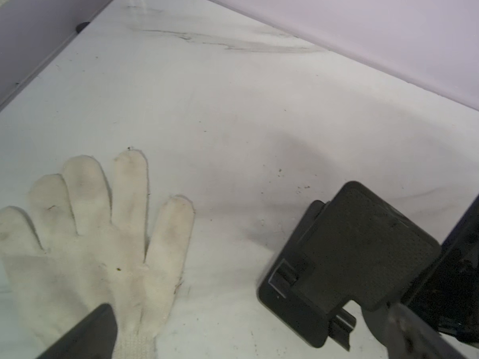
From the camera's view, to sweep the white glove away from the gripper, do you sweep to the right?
no
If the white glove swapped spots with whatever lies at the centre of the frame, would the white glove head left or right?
right
